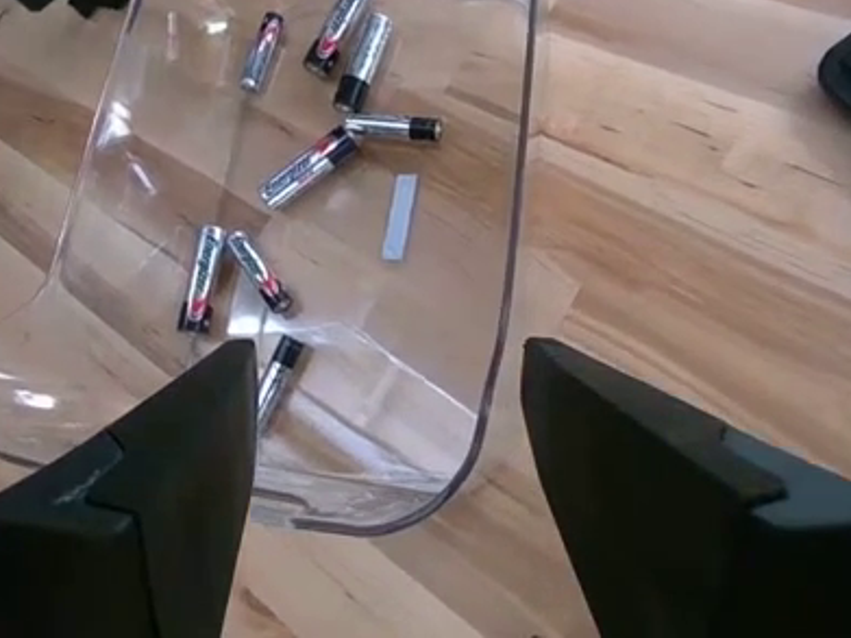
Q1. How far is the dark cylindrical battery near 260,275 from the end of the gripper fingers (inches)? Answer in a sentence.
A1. The straight-line distance between the gripper tips and the dark cylindrical battery near 260,275 is 8.5 in.

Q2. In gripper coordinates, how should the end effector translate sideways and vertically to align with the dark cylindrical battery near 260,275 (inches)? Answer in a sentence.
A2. Move the gripper 1.6 in to the left and 2.7 in down.

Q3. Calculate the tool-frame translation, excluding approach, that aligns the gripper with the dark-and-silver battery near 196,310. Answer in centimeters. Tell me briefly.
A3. Move 7.0 cm to the left and 8.4 cm down.

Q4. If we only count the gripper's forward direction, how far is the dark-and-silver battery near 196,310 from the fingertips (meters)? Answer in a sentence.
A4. The gripper's remaining advance to be level with the dark-and-silver battery near 196,310 is 0.197 m.

